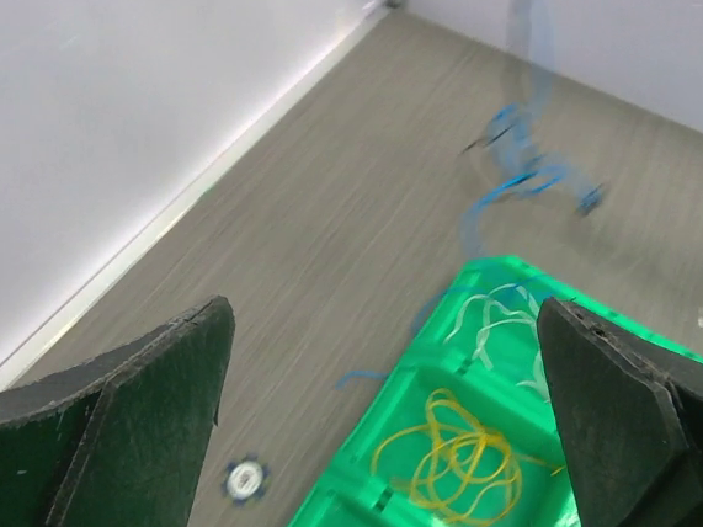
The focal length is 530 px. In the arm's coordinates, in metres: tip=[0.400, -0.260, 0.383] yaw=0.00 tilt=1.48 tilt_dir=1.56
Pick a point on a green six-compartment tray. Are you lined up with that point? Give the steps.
Green six-compartment tray: pixel (355, 507)
Where the gripper would land, going straight down: (387, 495)
Gap right in the image ≈ -0.024 m
Gap up in the image ≈ -0.006 m
Image right, in the arm's axes = (cos(yaw), sin(yaw)) = (cos(0.00), sin(0.00)) = (1.000, 0.000)
Image up, in the arm's axes = (-sin(yaw), cos(yaw)) = (0.000, 1.000)
Move = gap right × image right + gap up × image up = -0.024 × (1.000, 0.000) + (-0.006) × (0.000, 1.000) = (-0.024, -0.006) m
Target = tip + move = (0.400, -0.260) + (-0.024, -0.006) = (0.376, -0.266) m
Distance to move = √((-0.024)² + (-0.006)²) = 0.025 m
Lined up (within 0.02 m)? 0.025 ≥ 0.02, so no
